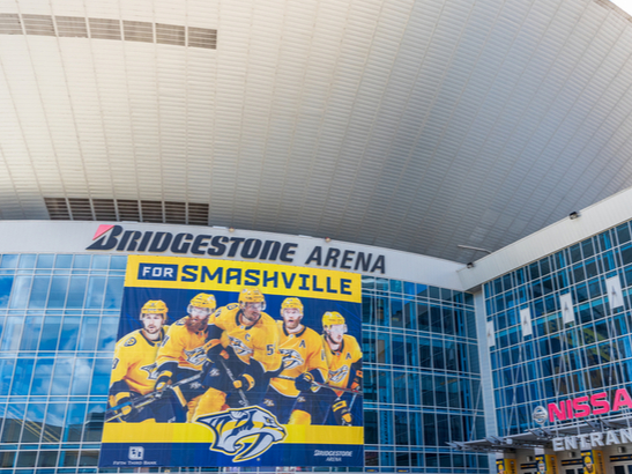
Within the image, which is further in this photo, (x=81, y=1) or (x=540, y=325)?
(x=540, y=325)

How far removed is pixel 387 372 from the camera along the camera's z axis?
34323 millimetres

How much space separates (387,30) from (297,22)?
14.6ft

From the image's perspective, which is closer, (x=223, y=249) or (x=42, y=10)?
(x=42, y=10)

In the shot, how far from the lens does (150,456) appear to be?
96.0 ft

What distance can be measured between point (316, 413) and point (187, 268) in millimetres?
10555

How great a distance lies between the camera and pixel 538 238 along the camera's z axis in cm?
3398

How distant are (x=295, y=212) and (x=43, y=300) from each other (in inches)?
580

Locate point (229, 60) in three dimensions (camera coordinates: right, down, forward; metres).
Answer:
(-4.27, -8.78, 30.35)

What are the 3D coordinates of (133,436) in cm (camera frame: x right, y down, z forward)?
(-887, 976, 2952)

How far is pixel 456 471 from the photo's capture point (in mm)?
33871

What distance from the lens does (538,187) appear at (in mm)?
37301

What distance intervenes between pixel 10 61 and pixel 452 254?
28.0 m

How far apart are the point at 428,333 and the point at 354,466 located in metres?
9.50

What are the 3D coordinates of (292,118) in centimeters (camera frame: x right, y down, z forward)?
(-121, -643, 3267)

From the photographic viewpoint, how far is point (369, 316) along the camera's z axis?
35.1 meters

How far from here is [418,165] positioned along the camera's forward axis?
35.3 m

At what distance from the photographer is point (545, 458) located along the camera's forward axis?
3085 centimetres

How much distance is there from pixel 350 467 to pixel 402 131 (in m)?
18.7

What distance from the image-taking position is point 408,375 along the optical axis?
114ft
